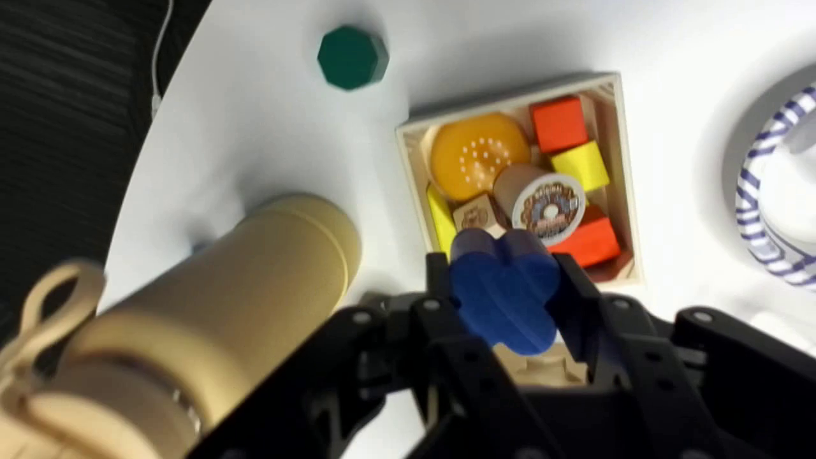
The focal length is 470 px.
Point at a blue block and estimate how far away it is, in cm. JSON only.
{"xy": [510, 302], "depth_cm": 15.5}
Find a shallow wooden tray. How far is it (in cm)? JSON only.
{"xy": [624, 191], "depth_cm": 28.5}
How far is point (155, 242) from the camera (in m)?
0.41
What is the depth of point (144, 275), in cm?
42.2
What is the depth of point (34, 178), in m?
1.21
